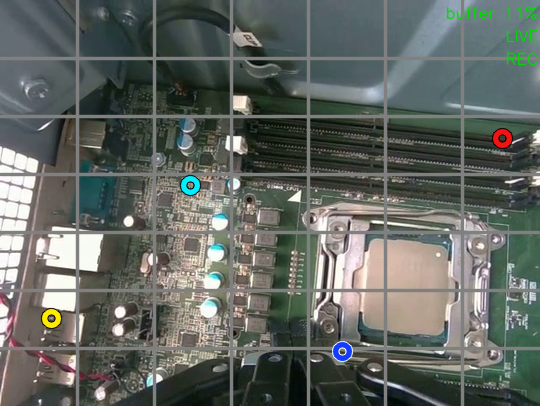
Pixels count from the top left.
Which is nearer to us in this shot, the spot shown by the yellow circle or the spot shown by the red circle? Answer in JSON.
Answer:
{"result": "spot shown by the yellow circle"}
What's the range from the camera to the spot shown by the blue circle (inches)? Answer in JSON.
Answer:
{"result_in": 6.2}
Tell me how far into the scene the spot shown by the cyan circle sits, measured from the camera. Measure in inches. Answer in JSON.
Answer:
{"result_in": 6.8}
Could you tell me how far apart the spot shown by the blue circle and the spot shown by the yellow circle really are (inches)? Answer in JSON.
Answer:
{"result_in": 5.3}
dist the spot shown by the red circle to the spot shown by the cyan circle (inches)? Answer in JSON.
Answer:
{"result_in": 6.5}
